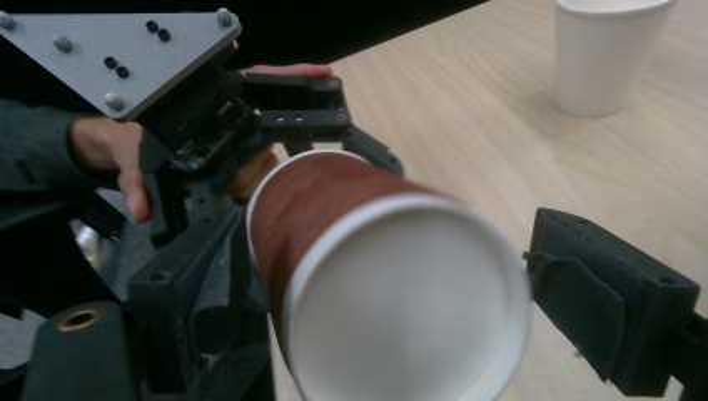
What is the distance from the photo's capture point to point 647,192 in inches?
9.37

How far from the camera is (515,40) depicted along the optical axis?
39.1cm

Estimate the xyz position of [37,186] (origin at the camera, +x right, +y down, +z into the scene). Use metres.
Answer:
(-0.240, -0.011, 0.274)

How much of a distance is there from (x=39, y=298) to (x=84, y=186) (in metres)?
0.183

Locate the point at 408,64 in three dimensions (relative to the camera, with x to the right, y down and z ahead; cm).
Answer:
(6.3, -15.7, 41.8)

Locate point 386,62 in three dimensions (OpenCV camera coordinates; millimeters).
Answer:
(40, -164, 433)

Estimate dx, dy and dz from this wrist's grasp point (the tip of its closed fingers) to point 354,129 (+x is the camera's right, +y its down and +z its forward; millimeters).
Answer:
(-8, -46, 90)

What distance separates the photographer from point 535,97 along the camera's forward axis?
0.327 m

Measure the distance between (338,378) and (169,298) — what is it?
0.167 feet

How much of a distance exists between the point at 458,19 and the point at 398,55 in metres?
0.096

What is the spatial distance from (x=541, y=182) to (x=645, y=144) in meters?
0.080

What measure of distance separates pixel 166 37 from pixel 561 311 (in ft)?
0.534

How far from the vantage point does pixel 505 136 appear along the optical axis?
306 mm

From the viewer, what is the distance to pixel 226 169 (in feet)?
0.631

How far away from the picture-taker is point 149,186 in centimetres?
18.3

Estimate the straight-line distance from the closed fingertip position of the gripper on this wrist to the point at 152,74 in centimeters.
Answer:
10.8

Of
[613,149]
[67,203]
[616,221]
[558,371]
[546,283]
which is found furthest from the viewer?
[67,203]

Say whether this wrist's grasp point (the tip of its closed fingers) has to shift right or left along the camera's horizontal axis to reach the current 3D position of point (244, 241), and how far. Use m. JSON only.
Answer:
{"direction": "left", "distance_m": 0.037}

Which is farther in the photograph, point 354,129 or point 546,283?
point 354,129

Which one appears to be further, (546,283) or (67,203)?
(67,203)

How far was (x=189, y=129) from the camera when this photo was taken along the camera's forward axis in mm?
178

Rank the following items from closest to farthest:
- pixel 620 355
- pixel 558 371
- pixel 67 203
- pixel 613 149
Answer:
pixel 620 355 < pixel 558 371 < pixel 613 149 < pixel 67 203

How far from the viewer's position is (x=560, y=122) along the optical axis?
29.9 centimetres

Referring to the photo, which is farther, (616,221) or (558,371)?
(616,221)

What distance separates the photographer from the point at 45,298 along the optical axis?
375mm

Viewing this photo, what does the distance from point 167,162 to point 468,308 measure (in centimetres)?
16.6

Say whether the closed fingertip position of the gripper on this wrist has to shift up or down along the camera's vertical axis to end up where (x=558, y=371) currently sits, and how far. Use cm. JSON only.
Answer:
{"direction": "down", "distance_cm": 8.3}
